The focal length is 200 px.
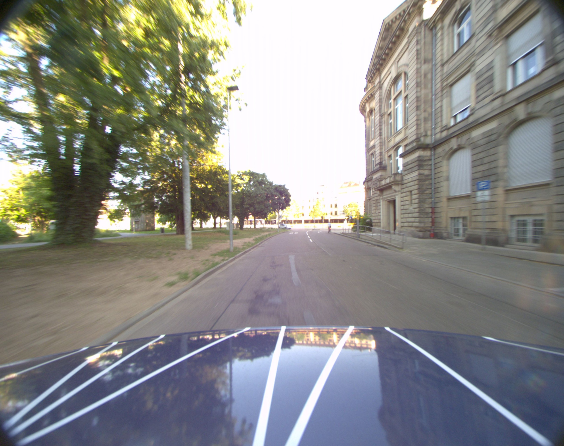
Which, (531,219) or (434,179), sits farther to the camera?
(434,179)

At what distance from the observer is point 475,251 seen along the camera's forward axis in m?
10.1

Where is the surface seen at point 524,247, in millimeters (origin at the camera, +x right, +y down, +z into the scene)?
(11196, 1140, 9196)

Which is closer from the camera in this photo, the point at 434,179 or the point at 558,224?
the point at 558,224

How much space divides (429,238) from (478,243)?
3.41 metres

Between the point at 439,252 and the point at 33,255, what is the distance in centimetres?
1780

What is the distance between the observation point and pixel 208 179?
68.4 ft

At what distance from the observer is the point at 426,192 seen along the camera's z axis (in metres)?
14.4

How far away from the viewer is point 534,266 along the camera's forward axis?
22.8 feet

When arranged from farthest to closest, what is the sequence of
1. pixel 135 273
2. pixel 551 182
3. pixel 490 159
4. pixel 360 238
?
pixel 360 238 → pixel 490 159 → pixel 551 182 → pixel 135 273

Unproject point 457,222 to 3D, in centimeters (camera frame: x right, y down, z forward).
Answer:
(1121, -1, 1278)

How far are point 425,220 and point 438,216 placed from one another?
0.81 m

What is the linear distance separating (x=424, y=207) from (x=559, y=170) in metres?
6.71

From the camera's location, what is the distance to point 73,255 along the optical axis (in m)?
8.16

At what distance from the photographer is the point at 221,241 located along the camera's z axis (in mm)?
17164

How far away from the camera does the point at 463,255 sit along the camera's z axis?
9.20 m

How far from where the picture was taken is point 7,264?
21.9ft

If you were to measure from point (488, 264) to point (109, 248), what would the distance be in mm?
16511

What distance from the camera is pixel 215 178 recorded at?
2223 cm

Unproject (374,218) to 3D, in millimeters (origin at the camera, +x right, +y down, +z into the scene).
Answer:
(10028, -438, 21839)

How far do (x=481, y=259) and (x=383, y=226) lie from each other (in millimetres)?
11248

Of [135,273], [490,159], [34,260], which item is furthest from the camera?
[490,159]

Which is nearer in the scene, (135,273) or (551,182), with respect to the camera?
(135,273)
